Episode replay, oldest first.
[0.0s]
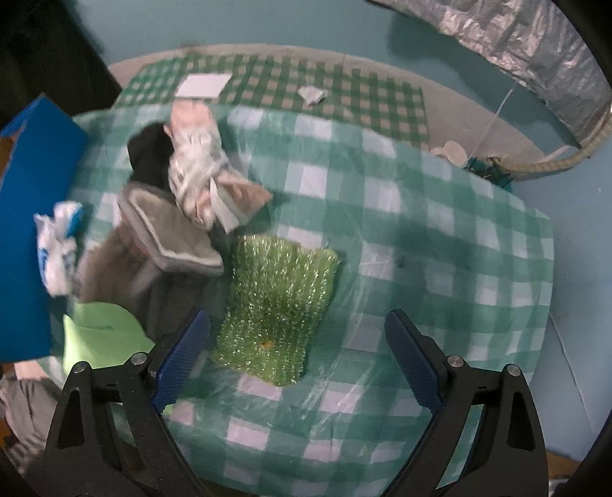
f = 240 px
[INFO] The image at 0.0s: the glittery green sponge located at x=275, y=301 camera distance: 177 mm.
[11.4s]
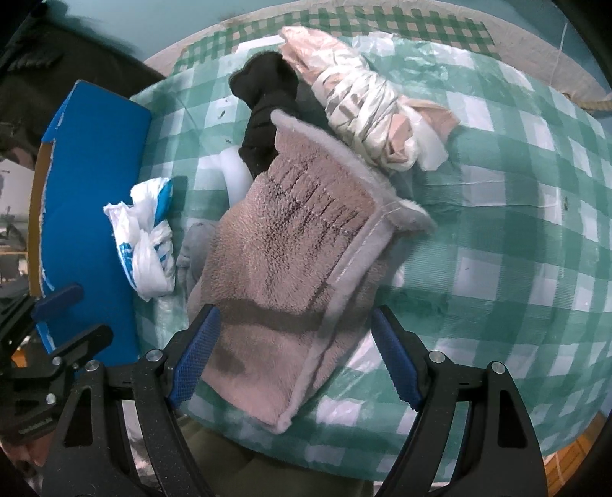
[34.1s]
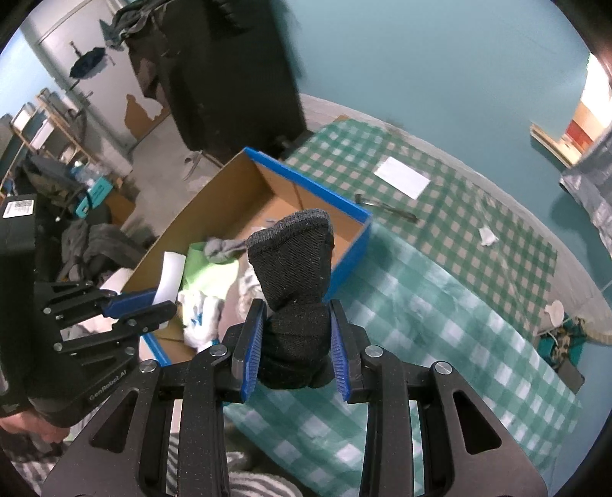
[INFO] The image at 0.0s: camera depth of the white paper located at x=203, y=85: 623 mm.
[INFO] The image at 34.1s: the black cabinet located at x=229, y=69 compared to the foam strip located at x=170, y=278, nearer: The foam strip.
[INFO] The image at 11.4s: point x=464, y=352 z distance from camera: 118 mm.
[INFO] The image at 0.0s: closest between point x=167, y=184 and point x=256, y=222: Point x=167, y=184.
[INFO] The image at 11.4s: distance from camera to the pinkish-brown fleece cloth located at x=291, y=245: 95 mm.
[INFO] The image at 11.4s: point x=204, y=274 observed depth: 121 mm.
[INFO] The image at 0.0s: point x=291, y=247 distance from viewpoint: 189 mm.
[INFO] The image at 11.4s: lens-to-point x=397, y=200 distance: 67 mm.
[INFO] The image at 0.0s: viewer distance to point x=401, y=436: 166 mm.
